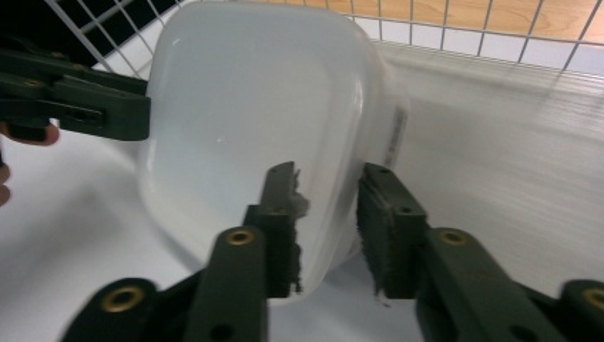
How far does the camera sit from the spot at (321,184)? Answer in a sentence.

The spot at (321,184) has a depth from the camera of 99 millimetres.

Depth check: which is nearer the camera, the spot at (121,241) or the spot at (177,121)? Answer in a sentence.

For the spot at (121,241) versus the spot at (177,121), closer to the camera is the spot at (177,121).

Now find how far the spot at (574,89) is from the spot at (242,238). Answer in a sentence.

Measured in 3D, the distance from the spot at (242,238) to the spot at (574,89) is 217 millimetres.

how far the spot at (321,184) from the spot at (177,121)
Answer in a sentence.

Measured point to point, the spot at (321,184) and the spot at (177,121) are 105 millimetres apart.

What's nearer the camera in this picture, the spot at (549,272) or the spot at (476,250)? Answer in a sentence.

Of the spot at (549,272) and the spot at (476,250), the camera is closer to the spot at (476,250).

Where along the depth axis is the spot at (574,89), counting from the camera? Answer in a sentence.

The spot at (574,89) appears at a camera distance of 182 millimetres.

